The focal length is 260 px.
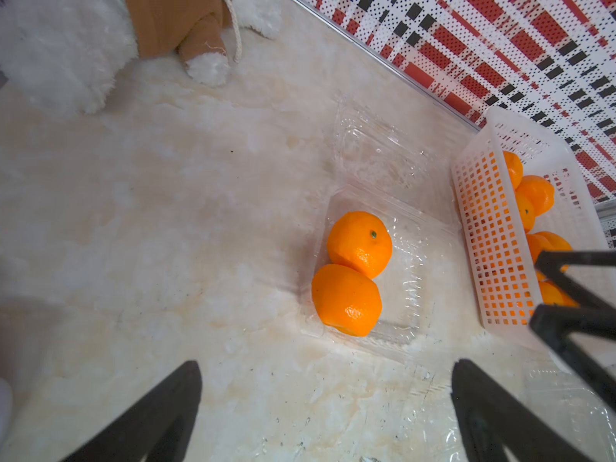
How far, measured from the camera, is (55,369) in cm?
20.2

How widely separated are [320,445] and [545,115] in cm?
71.9

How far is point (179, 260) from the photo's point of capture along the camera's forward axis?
0.822 feet

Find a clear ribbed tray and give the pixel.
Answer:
(407, 280)

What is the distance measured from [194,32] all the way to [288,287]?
26.1 cm

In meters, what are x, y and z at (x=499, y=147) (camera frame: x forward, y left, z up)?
(0.345, -0.270, 0.110)

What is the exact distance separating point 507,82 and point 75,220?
0.702 m

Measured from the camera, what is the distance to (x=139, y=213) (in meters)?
0.248

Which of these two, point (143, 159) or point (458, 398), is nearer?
point (458, 398)

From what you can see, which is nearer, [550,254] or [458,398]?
[458,398]

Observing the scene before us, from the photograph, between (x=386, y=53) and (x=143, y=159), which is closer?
(x=143, y=159)

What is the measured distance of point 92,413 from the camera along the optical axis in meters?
0.203

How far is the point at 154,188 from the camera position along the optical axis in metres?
0.258

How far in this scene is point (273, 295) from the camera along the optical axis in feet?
0.901

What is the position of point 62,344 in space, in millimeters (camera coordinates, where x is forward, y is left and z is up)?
(207, 181, -79)

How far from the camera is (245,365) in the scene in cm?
24.8

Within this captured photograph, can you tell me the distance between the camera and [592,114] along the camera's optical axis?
497 mm

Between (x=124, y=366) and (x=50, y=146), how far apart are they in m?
0.185
